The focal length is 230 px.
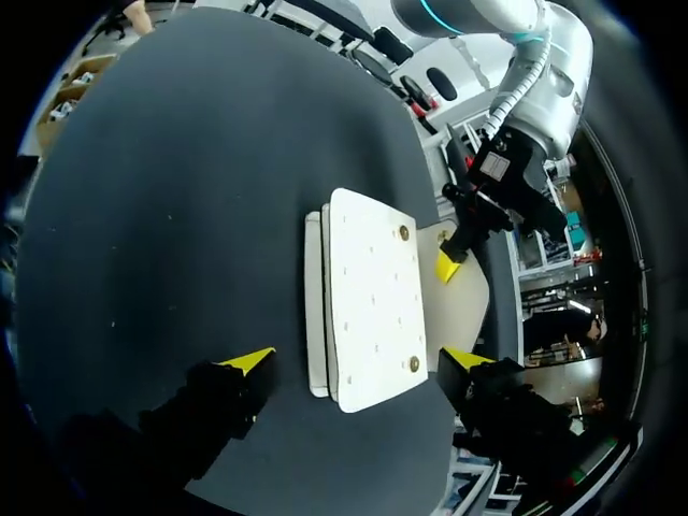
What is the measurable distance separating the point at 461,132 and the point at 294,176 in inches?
147.67

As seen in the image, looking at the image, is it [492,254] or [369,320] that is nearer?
[369,320]

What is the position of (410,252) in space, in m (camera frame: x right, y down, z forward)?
(0.062, -0.017, 0.258)

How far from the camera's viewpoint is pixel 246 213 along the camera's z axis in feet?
0.633

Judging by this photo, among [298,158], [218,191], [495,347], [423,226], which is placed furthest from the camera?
[495,347]

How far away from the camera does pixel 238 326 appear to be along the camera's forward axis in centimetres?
16.8

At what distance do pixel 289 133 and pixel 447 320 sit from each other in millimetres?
304

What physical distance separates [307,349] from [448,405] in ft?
1.231

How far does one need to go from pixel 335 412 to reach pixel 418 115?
3728 millimetres

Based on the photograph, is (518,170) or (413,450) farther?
(413,450)

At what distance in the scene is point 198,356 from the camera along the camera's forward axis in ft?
0.451

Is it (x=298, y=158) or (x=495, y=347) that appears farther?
(x=495, y=347)

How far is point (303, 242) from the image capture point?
0.233 metres

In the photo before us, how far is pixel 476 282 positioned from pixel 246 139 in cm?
30.1

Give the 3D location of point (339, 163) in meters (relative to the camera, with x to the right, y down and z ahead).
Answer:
(-0.024, -0.145, 0.297)

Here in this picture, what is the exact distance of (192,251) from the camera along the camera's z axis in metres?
0.152

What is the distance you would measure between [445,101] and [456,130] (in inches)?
20.29

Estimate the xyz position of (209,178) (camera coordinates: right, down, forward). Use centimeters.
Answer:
(-13.7, -8.2, 16.9)

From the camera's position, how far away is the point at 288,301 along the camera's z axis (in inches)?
8.17

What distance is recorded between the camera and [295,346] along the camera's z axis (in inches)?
7.92

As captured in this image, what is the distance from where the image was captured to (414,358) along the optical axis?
0.746 feet

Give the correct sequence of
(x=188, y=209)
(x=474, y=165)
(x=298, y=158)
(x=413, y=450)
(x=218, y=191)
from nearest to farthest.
1. (x=188, y=209)
2. (x=218, y=191)
3. (x=474, y=165)
4. (x=298, y=158)
5. (x=413, y=450)

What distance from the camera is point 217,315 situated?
15.8cm
